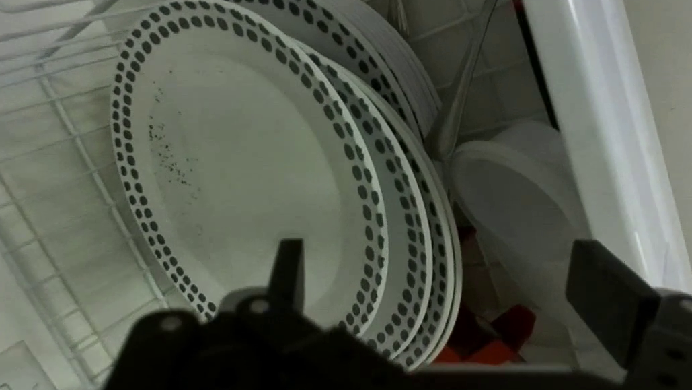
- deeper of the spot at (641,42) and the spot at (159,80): The spot at (159,80)
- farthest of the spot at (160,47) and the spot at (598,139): The spot at (160,47)
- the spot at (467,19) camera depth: 296 mm
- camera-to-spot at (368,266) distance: 300 mm
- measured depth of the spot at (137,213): 419 mm
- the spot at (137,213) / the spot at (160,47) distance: 155 mm
